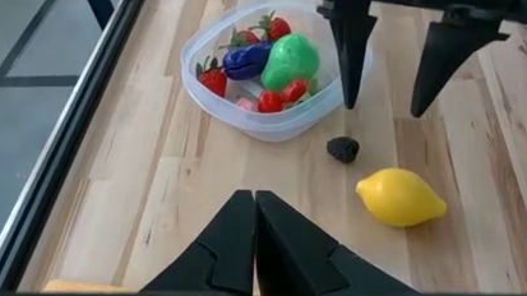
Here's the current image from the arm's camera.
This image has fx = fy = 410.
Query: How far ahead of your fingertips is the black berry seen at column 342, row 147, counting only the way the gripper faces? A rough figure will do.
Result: ~249 mm
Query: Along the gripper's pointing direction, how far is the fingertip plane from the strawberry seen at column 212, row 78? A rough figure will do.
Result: ~353 mm
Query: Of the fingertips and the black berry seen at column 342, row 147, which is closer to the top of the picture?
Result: the black berry seen at column 342, row 147
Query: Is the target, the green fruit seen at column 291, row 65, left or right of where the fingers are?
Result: right
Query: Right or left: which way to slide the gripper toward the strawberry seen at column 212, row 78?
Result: left
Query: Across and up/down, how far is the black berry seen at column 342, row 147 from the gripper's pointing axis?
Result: right by 96 mm and down by 76 mm
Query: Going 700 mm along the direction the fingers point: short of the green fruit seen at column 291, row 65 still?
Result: no
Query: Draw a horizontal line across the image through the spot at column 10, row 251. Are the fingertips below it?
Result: no
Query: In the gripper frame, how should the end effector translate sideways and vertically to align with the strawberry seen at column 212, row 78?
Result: left by 23 mm and down by 35 mm
